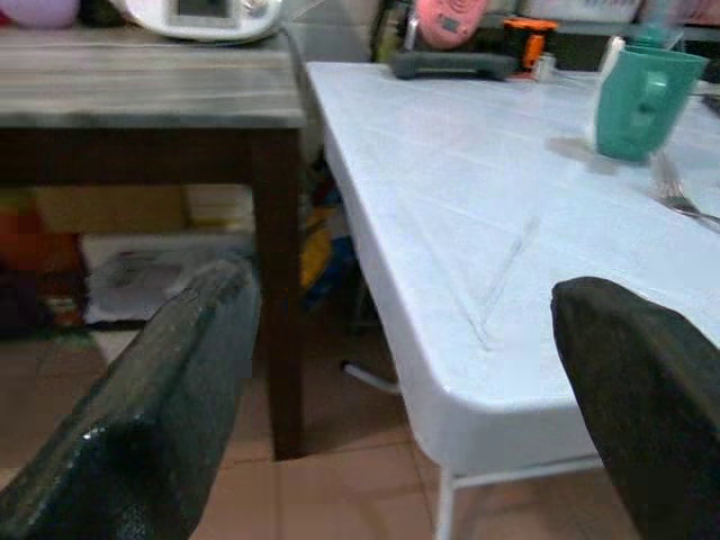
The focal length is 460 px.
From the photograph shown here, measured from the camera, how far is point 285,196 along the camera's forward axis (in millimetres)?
586

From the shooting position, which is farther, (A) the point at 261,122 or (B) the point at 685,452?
(A) the point at 261,122

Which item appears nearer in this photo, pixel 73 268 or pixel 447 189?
pixel 447 189

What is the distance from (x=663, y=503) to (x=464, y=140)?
438 mm

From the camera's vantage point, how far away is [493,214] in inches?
12.97

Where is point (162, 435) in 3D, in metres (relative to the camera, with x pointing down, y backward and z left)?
(0.023, -0.059, 0.026)

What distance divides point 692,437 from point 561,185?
1.181ft

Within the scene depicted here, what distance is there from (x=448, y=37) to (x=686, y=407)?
805 millimetres

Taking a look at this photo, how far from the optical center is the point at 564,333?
0.318 ft

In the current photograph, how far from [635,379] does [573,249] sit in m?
0.24

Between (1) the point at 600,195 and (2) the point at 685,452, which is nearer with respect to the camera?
(2) the point at 685,452

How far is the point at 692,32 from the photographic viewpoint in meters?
0.85

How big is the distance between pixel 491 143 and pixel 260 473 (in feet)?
2.54

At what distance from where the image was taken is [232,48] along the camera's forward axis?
78.9 centimetres

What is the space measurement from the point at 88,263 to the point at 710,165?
1.19 meters

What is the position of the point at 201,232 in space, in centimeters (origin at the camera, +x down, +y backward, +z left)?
(-7.5, -106.9, 37.6)

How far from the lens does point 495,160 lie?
0.43 metres

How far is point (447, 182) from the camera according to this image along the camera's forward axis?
1.225 ft

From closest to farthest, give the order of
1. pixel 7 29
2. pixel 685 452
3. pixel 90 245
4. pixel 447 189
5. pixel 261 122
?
pixel 685 452
pixel 447 189
pixel 261 122
pixel 7 29
pixel 90 245

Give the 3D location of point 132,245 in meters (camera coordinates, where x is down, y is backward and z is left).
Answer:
(-0.042, -1.038, 0.526)

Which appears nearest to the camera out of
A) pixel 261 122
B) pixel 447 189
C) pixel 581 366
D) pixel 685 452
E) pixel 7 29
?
pixel 685 452

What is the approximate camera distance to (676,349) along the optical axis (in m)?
0.07

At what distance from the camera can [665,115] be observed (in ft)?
1.35
